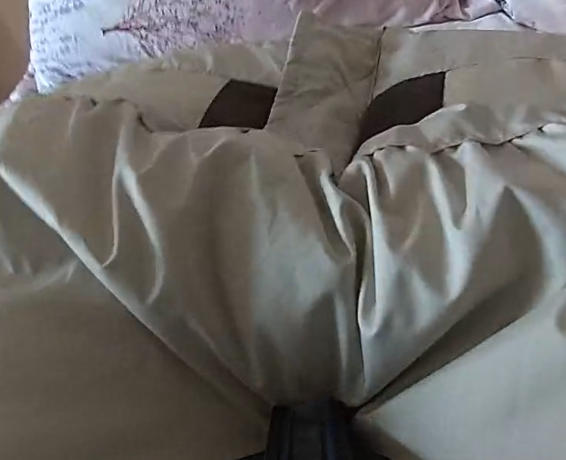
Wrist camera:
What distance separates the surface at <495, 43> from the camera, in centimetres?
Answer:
14.0
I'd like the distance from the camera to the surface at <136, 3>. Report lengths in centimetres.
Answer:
36.1
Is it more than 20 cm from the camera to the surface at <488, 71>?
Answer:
nope
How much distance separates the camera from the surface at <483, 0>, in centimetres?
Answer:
31.7
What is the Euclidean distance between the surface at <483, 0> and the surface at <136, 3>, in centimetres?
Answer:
28.5
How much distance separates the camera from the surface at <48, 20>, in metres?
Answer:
0.412
